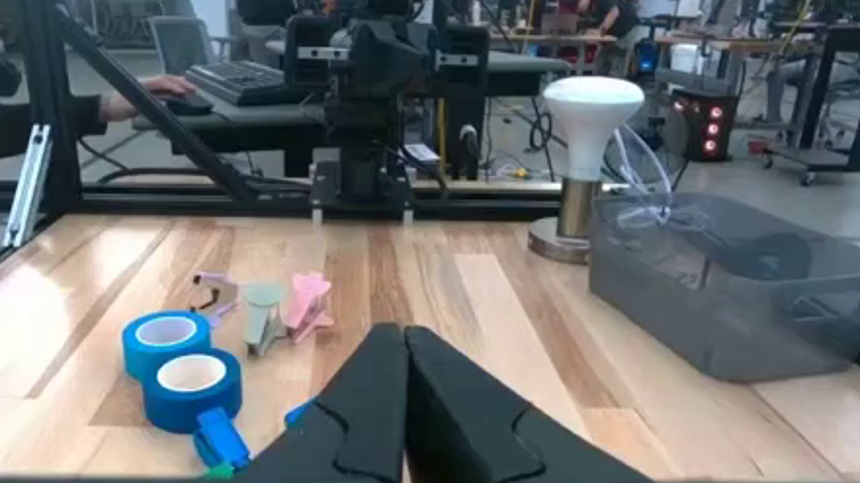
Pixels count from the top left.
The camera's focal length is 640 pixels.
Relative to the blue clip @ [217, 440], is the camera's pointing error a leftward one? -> No.
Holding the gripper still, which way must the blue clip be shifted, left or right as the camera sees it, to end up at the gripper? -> Right.
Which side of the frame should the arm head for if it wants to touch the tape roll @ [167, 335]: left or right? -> Left.
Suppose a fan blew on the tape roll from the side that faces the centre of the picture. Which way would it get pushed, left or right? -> Left.
